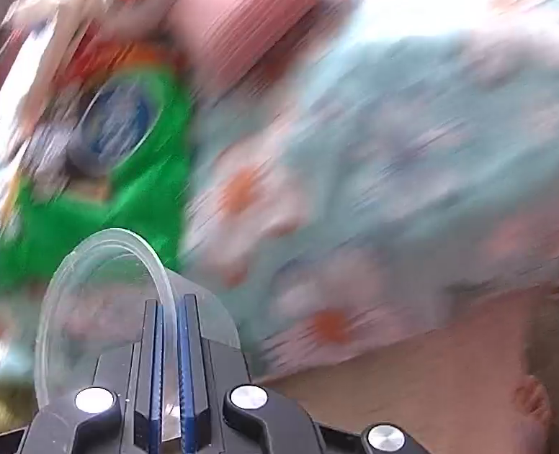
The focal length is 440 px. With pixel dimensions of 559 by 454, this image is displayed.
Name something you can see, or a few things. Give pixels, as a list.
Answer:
- clear plastic cup [99, 278]

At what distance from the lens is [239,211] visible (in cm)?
19.6

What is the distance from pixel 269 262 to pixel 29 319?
0.181 metres

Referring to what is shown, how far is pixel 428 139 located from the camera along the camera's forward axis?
15.7 centimetres

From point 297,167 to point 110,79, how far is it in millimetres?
154

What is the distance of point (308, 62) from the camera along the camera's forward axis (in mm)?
200

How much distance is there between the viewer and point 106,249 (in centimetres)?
15.0

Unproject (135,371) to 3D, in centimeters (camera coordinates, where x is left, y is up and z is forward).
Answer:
(3.0, -3.2, 9.0)

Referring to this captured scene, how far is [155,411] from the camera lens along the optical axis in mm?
79

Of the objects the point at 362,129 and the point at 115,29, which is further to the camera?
the point at 115,29

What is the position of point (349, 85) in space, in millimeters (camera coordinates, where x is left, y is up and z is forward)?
(-31, 57, 177)

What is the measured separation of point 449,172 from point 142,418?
0.420ft

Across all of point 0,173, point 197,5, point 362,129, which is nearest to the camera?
point 362,129

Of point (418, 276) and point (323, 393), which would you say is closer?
point (418, 276)

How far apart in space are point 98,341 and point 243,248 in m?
0.073

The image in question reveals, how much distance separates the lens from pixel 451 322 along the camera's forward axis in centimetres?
19.2

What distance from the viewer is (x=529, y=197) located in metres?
0.138

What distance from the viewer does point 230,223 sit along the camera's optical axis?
197mm
